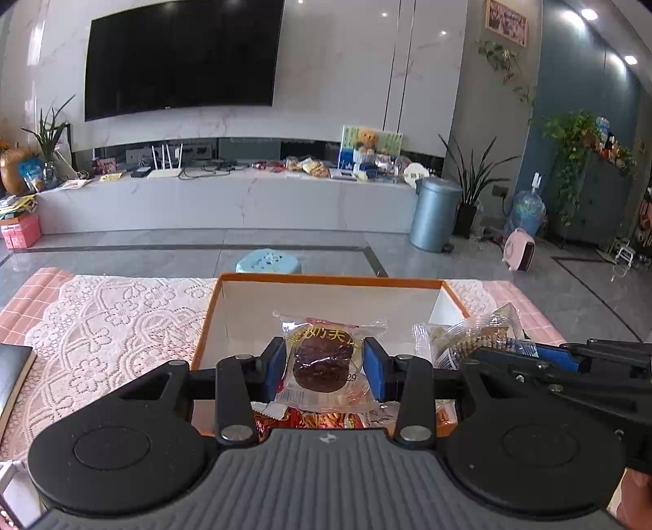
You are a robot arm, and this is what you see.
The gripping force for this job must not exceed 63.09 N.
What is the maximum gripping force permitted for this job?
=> 63.09 N
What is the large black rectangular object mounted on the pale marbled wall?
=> It is a flat-screen television.
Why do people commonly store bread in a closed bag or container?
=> A closed bag or container helps to prevent the bread from drying out.
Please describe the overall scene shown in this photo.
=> The photo shows a bright living room with a grey tiled floor, a wall-mounted television and several potted plants. In the foreground, a black gripper holds a packaged item above a box on a table covered with a lace cloth.
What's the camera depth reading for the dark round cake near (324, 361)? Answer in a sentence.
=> I'd estimate 0.14m.
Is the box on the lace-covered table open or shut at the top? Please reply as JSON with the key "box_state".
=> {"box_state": "open"}
